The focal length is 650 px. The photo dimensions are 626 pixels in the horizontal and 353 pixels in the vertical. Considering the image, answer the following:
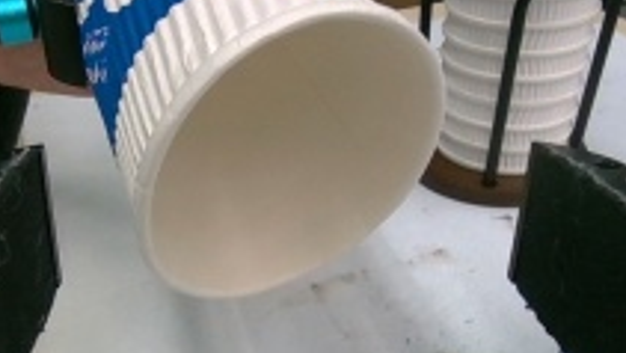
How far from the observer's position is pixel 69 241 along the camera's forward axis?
35.4 cm

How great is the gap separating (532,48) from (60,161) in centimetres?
30.3

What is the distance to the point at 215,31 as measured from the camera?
121 millimetres

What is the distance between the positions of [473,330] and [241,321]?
0.343 ft

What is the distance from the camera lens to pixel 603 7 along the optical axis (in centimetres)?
36.4

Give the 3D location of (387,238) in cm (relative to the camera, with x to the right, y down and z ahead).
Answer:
(3.9, 3.4, 35.2)

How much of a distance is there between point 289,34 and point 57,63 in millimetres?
76

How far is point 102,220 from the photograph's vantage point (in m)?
0.370

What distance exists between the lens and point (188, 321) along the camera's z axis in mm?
299

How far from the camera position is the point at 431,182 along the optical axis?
0.390 meters

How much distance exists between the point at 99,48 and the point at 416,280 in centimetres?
22.5

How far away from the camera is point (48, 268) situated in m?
0.100

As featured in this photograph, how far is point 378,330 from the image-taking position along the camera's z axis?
0.966 feet

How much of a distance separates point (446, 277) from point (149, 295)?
0.484ft

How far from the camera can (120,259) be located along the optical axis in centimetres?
33.9

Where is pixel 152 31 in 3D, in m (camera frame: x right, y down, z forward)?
(-0.031, -0.028, 0.123)

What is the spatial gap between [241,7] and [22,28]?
69mm

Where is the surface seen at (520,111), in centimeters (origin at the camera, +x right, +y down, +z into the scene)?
(11.0, -3.4, 36.4)
